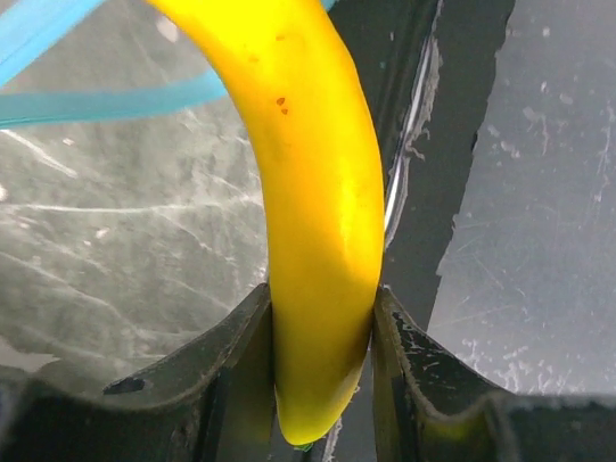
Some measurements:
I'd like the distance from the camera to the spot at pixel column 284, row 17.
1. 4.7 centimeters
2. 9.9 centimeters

2

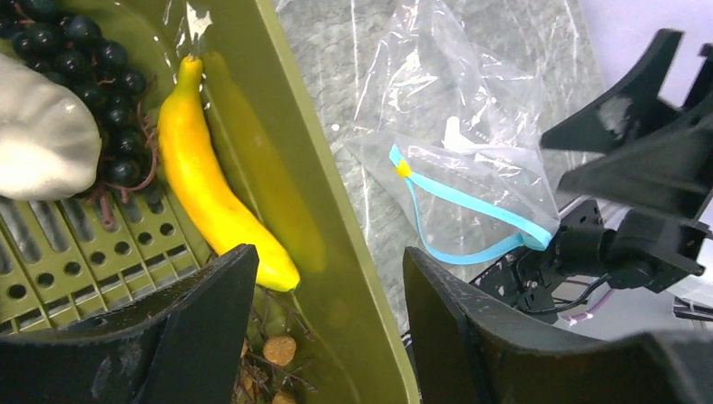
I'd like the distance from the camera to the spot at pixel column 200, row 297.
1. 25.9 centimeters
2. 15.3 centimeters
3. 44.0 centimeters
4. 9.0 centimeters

4

